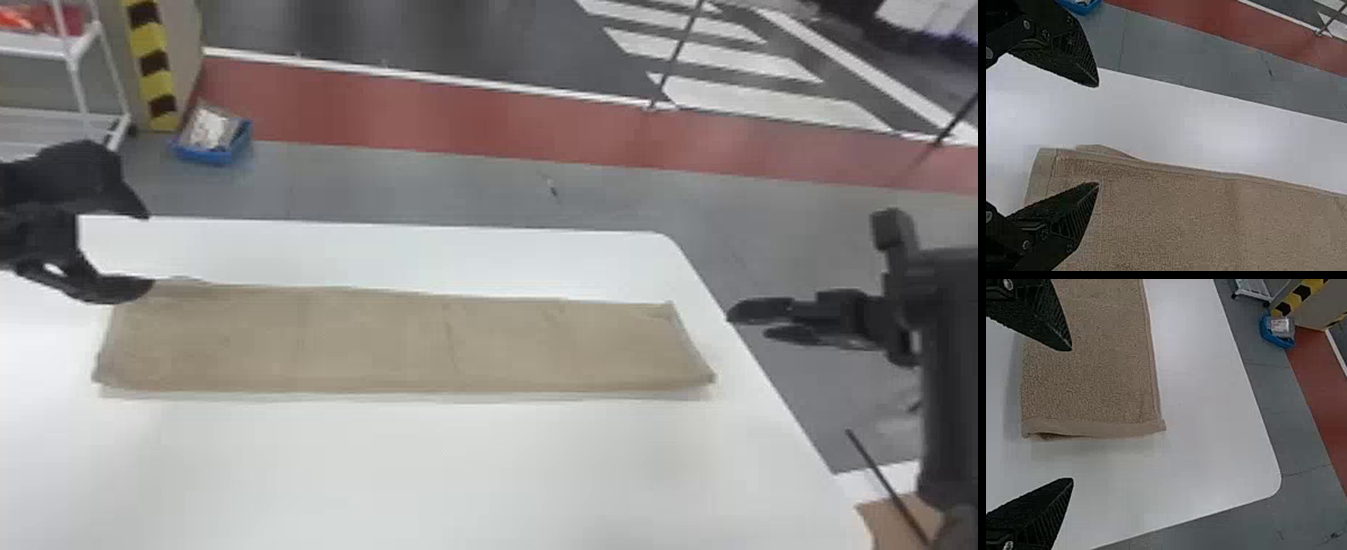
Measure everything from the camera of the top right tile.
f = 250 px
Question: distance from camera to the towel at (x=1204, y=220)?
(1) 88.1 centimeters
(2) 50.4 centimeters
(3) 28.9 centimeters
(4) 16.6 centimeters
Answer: (3)

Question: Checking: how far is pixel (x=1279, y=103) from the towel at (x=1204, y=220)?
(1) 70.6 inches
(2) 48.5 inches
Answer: (1)

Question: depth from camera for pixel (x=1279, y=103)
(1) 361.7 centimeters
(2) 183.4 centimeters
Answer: (2)

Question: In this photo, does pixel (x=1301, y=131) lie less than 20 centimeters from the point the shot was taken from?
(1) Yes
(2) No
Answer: (2)

